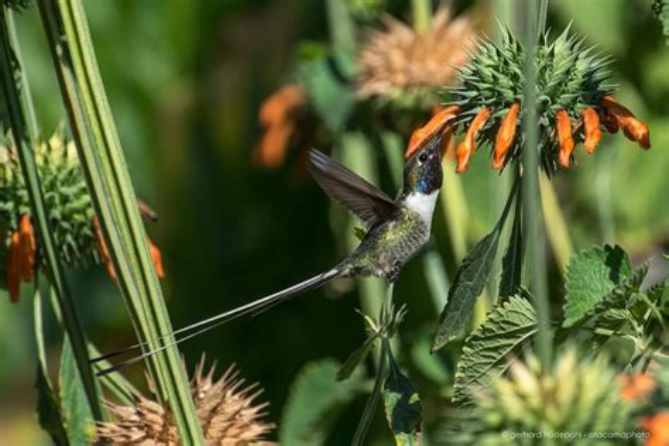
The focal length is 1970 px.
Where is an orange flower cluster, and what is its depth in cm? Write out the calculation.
Location: (508, 130)
Opposite edges: (410, 141), (647, 127)
Size in pixels = sqrt((647 - 410)**2 + (141 - 127)**2) = 237 px
Actual size ~ 7.3 cm
Distance from the camera = focal length * actual size / size in pixels = 1970 * 7.3 / 237 = 60.7 cm
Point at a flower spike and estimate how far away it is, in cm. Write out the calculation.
Location: (556, 95)
Opposite edges: (421, 129), (647, 126)
Size in pixels = sqrt((647 - 421)**2 + (129 - 126)**2) = 226 px
Actual size ~ 7.1 cm
Distance from the camera = focal length * actual size / size in pixels = 1970 * 7.1 / 226 = 61.9 cm
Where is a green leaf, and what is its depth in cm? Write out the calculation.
Location: (470, 281)
Opposite edges: (435, 350), (518, 178)
Size in pixels = sqrt((518 - 435)**2 + (350 - 178)**2) = 191 px
Actual size ~ 5.8 cm
Distance from the camera = focal length * actual size / size in pixels = 1970 * 5.8 / 191 = 59.8 cm
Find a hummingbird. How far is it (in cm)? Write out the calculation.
Location: (373, 247)
Opposite edges: (99, 374), (441, 177)
Size in pixels = sqrt((441 - 99)**2 + (374 - 177)**2) = 395 px
Actual size ~ 13.8 cm
Distance from the camera = focal length * actual size / size in pixels = 1970 * 13.8 / 395 = 68.8 cm
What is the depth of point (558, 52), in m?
0.62
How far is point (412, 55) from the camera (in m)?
0.94
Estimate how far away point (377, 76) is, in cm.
94.7
